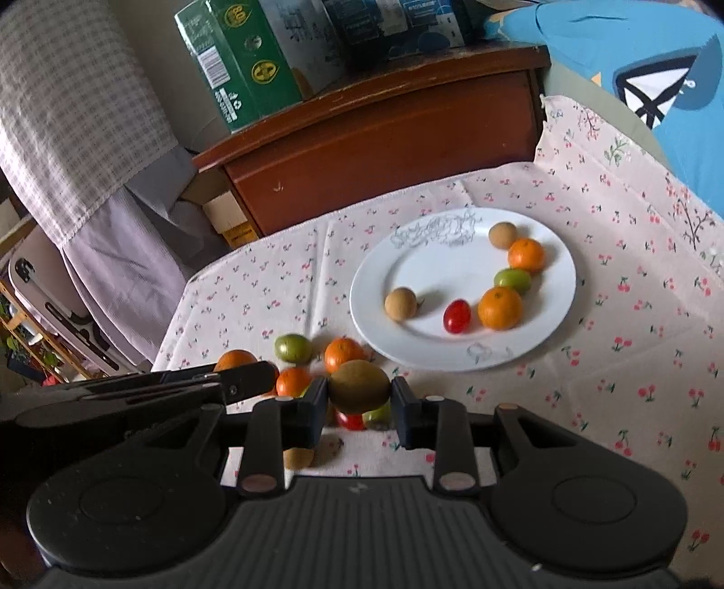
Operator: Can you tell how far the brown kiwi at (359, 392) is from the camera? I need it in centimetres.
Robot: Around 13.5 centimetres.
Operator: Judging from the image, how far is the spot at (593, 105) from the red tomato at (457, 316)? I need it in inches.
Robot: About 10.6 inches.
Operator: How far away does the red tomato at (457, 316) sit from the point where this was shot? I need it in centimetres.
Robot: Around 24.5 centimetres.
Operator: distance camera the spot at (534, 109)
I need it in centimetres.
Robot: It's roughly 34.5 centimetres from the lens.
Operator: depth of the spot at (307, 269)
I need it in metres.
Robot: 0.398 metres, roughly.
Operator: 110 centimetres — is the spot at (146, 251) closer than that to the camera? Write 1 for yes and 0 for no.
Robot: 1
